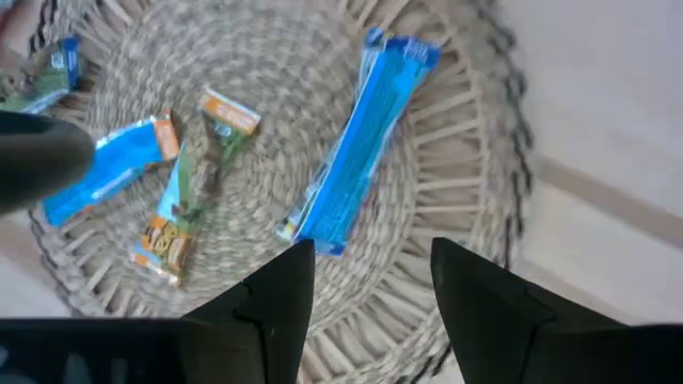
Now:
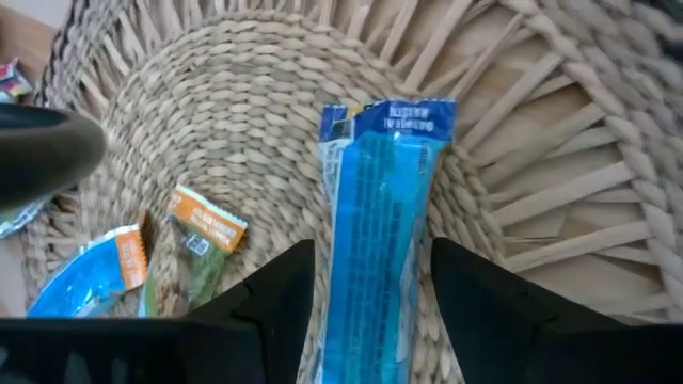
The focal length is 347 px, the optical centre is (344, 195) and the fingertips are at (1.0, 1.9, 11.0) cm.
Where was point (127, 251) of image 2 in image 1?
[164, 133]
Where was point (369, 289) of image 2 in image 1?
[361, 150]
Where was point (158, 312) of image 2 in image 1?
[192, 173]
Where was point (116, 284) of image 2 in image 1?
[155, 156]
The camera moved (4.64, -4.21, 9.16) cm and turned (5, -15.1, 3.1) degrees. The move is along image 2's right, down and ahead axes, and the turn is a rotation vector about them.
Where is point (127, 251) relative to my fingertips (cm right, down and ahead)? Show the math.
Same point in image 1: (164, 133)
Lens distortion: small
Without the rotation = (164, 133) rotated by (-5, 15.1, -3.1) degrees = (267, 175)
Shift in x = 267 - 127 = 140 px
Pixels from centre = 267 - 344 = -77 px
Depth = (focal length * move right - pixels from centre * move ahead) / shift = (347 * 4.64 - (-77) * 9.16) / 140 = (1610.08 - (-705.32)) / 140 = 2315.4 / 140 = 16.5 cm
Right of the camera = (x - centre x) * depth / focal length = (127 - 344) * 16.5 / 347 = -10.3 cm
Down from the camera = (y - centre y) * depth / focal length = (251 - 195) * 16.5 / 347 = 2.7 cm
Offset = (right, down, depth) - fingertips = (-10.3, 2.7, 16.5) - (1.0, 1.9, 11.0) = (-11.3, 0.8, 5.5) cm
Between the fingers? no
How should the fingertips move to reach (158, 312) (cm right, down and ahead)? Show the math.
Same point in image 1: (192, 173)
Lens distortion: small
Without the rotation = (192, 173) rotated by (-5, 15.1, -3.1) degrees = (292, 209)
Shift in x = 292 - 158 = 134 px
Pixels from centre = 292 - 344 = -52 px
Depth = (focal length * move right - pixels from centre * move ahead) / shift = (347 * 4.64 - (-52) * 9.16) / 134 = (1610.08 - (-476.32)) / 134 = 2086.4 / 134 = 15.6 cm
Right of the camera = (x - centre x) * depth / focal length = (158 - 344) * 15.6 / 347 = -8.4 cm
Down from the camera = (y - centre y) * depth / focal length = (312 - 195) * 15.6 / 347 = 5.3 cm
Offset = (right, down, depth) - fingertips = (-8.4, 5.3, 15.6) - (1.0, 1.9, 11.0) = (-9.4, 3.4, 4.6) cm
Between the fingers? no
